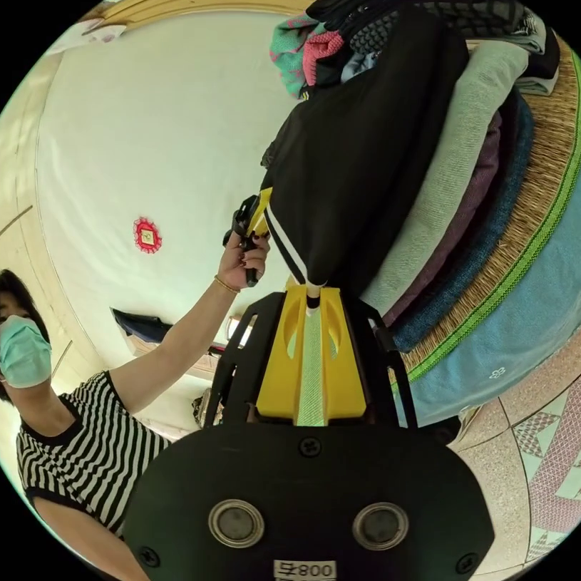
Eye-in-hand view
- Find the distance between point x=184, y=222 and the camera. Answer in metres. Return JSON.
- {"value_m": 0.809}
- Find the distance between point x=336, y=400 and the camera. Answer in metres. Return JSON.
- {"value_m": 0.061}
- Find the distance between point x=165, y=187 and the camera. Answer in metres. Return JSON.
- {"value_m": 0.679}
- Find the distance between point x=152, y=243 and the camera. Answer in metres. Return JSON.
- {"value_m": 0.862}
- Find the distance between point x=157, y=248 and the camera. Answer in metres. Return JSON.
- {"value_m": 0.888}
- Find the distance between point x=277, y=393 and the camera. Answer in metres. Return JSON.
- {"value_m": 0.065}
